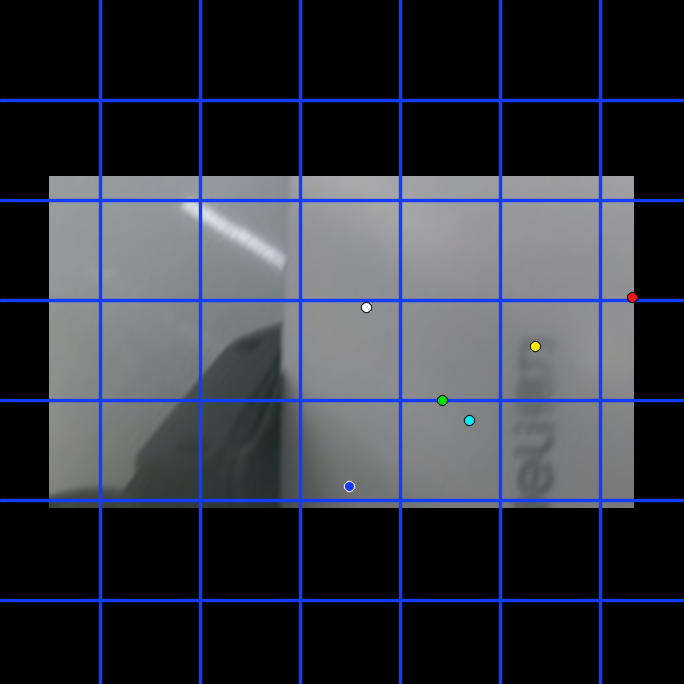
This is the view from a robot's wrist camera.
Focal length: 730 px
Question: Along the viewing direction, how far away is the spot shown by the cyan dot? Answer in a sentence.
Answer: In camera coordinates, the spot shown by the cyan dot has a depth of 8.2 centimetres.

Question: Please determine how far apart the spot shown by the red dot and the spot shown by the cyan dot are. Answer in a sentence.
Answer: From the spot shown by the red dot to the spot shown by the cyan dot it is 2.4 centimetres.

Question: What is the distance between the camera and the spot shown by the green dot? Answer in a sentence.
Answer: The scene depth at the spot shown by the green dot is 8.2 centimetres.

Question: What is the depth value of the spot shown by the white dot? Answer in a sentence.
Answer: The depth of the spot shown by the white dot is 8.5 centimetres.

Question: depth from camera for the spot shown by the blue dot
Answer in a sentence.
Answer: Looking through the camera, the spot shown by the blue dot is about 8.5 centimetres away.

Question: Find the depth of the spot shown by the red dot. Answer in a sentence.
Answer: The distance from the camera to the spot shown by the red dot is 8.0 centimetres.

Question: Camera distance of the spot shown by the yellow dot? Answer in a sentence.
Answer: Along the camera's viewing axis, the spot shown by the yellow dot is 8.1 centimetres out.

